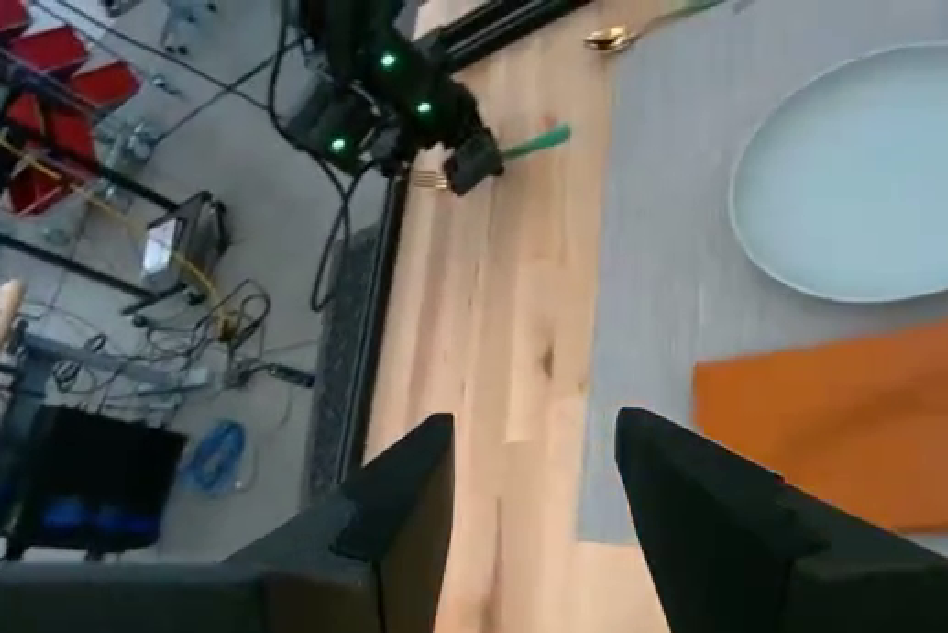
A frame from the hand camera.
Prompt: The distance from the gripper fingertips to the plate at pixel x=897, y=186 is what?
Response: 0.430 m

